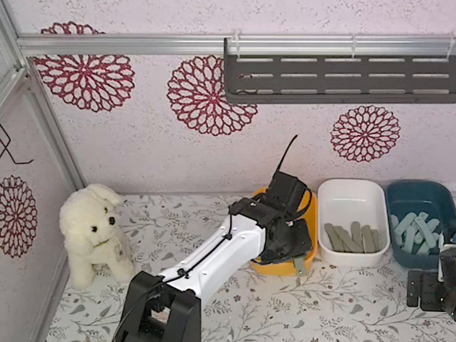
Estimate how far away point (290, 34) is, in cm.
94.4
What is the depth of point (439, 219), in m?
1.180
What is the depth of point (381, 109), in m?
1.093
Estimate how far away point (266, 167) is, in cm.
121.4
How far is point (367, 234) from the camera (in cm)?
114.6
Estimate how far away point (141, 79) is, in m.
1.023
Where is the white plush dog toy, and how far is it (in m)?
(95, 245), 0.966 m
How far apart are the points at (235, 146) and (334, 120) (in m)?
0.251
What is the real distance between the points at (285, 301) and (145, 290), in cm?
50.6
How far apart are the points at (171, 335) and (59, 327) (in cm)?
56.5
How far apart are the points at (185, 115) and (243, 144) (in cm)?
15.4
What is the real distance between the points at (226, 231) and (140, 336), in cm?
18.5
